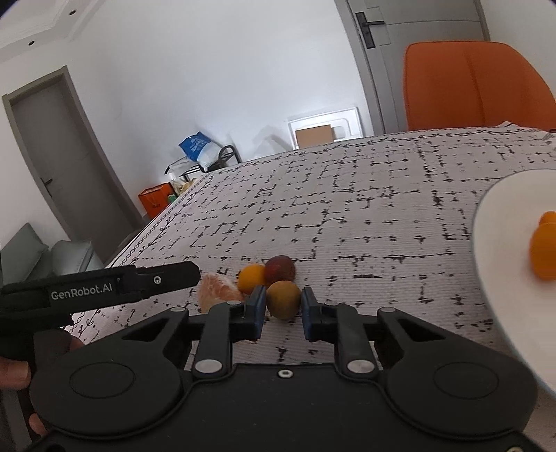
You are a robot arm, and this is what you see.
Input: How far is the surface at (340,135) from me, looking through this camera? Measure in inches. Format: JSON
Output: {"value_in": 60.2}
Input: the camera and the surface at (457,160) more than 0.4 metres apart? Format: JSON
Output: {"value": false}
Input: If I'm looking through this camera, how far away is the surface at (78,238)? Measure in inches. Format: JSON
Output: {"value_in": 73.5}
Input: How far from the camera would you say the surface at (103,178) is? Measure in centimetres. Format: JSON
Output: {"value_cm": 209.4}
